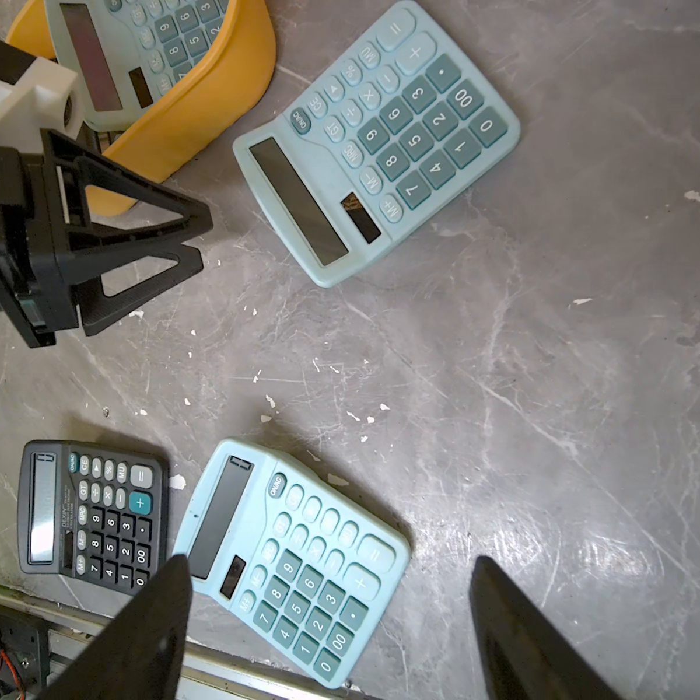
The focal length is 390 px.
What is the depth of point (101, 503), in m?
0.363
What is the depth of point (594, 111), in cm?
22.3
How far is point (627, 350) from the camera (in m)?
0.216
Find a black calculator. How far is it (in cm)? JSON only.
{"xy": [92, 501], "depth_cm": 36.4}
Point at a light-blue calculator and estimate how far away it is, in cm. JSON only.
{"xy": [294, 557], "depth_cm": 27.6}
